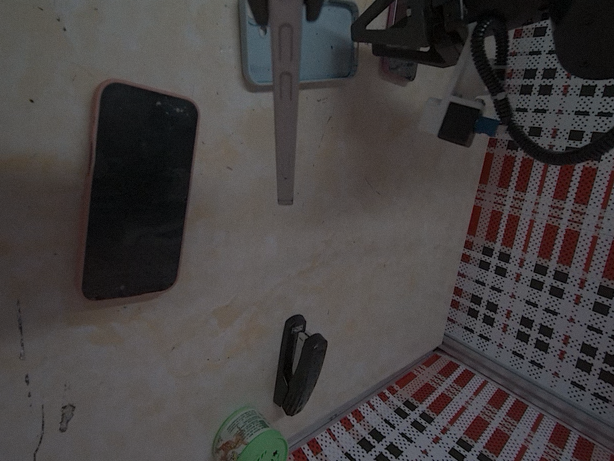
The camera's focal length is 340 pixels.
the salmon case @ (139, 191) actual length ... 14.7 cm
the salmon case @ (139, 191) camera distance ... 24.8 cm
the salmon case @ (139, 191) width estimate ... 7.2 cm
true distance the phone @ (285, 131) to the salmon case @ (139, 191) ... 17.3 cm
